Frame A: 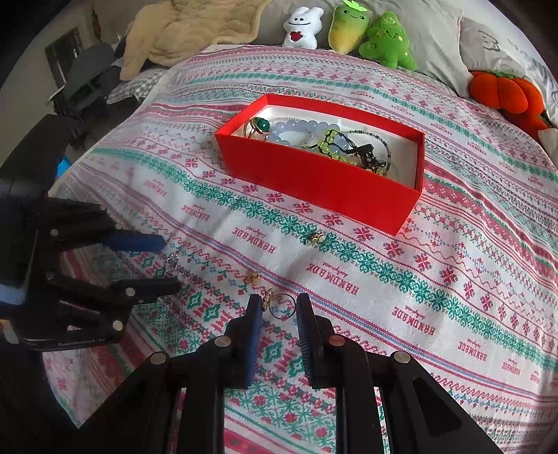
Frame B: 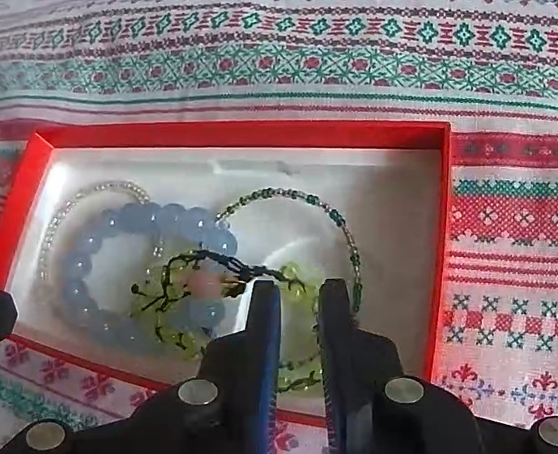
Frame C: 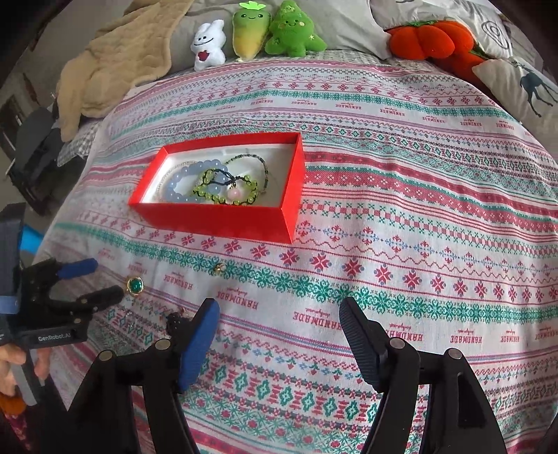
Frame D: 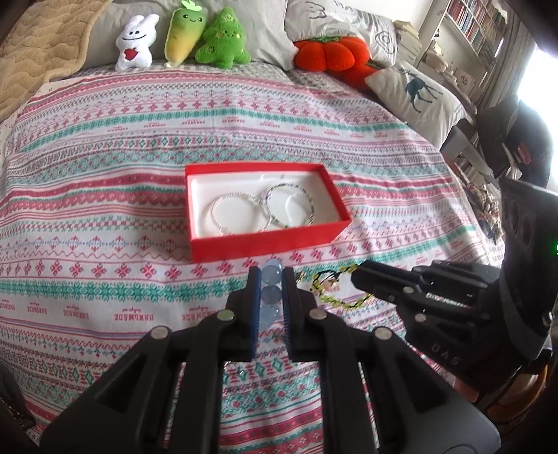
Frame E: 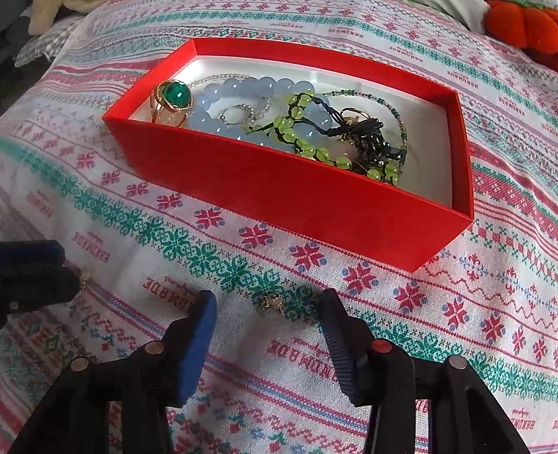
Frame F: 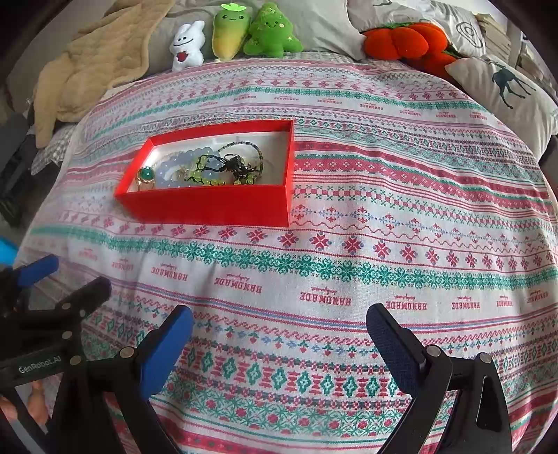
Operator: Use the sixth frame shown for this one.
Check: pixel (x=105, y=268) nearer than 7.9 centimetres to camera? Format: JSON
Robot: {"estimate": false}
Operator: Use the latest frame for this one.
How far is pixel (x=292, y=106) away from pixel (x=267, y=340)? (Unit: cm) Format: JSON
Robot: {"estimate_cm": 32.3}
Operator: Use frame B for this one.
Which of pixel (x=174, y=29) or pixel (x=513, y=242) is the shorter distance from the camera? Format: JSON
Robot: {"estimate": "pixel (x=513, y=242)"}
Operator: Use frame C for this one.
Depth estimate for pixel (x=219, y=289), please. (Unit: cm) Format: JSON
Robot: {"estimate_cm": 18.8}
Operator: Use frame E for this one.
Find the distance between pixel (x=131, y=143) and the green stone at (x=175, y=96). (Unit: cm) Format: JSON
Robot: {"estimate_cm": 3.7}
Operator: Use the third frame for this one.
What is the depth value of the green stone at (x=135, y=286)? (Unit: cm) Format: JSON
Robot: {"estimate_cm": 20.7}
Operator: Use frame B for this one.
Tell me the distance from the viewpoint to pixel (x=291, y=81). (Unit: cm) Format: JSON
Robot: {"estimate_cm": 21.8}
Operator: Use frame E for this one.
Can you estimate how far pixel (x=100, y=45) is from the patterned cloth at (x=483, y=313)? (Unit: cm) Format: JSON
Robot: {"estimate_cm": 52.0}
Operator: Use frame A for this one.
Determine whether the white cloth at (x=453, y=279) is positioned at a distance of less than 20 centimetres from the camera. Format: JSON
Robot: {"estimate": true}
